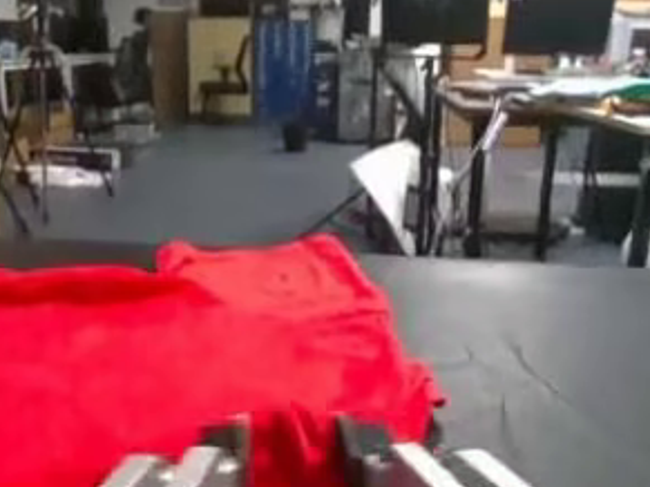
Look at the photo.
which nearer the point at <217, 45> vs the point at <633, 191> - The point at <633, 191>.
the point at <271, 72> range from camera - 7.74 meters.
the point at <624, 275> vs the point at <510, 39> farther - The point at <510, 39>.
